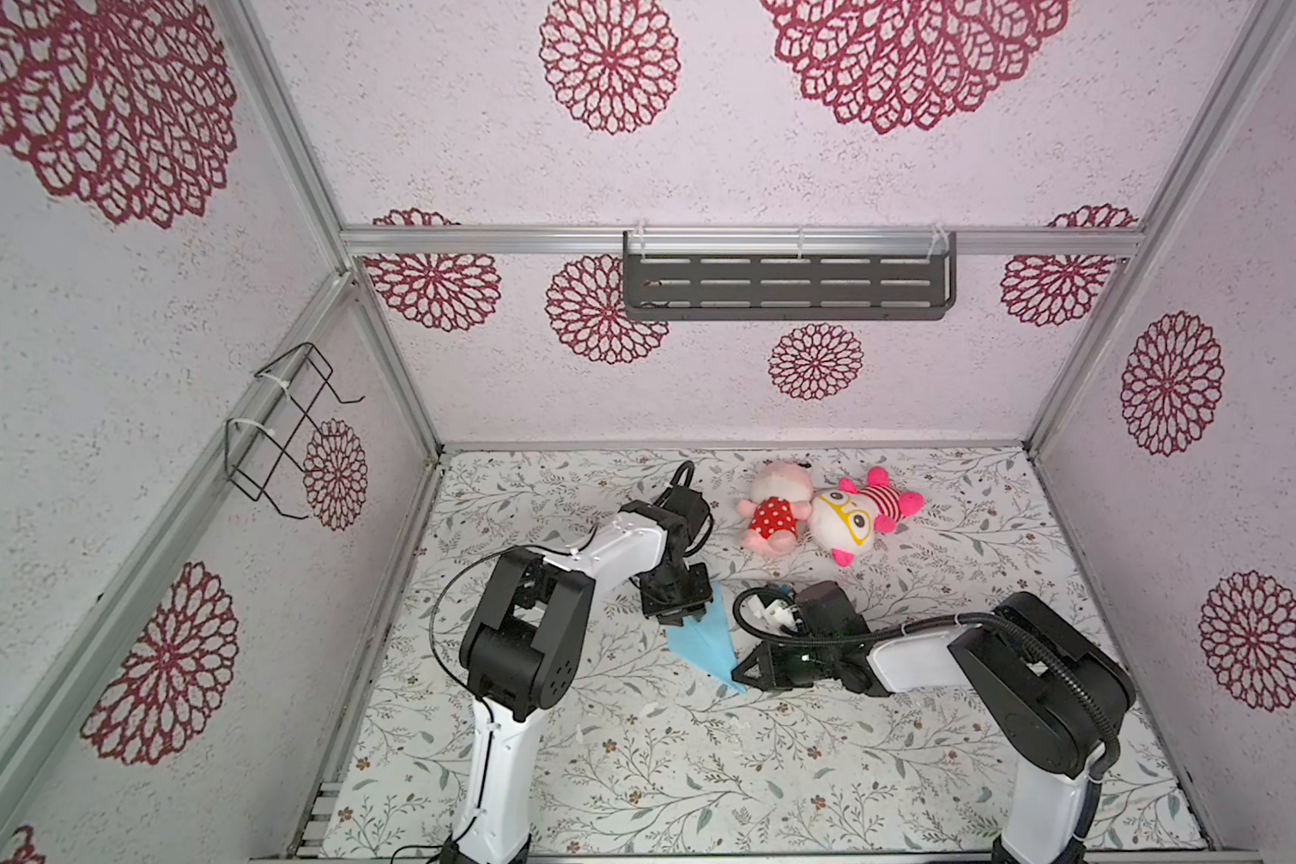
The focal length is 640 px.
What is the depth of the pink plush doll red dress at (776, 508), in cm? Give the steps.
Opposite edges: (748, 494), (804, 522)
Physical span ~ 10.6 cm
Apparent span = sqrt((804 - 748)**2 + (522 - 494)**2) = 63 px
Depth = focal length * physical span / apparent span = 640 * 10.6 / 63 = 107.7 cm
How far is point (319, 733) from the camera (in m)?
0.934
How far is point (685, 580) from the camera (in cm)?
87.7
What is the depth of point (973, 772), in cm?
85.5
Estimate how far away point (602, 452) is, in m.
1.232
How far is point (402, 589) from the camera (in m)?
1.058
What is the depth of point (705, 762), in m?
0.861
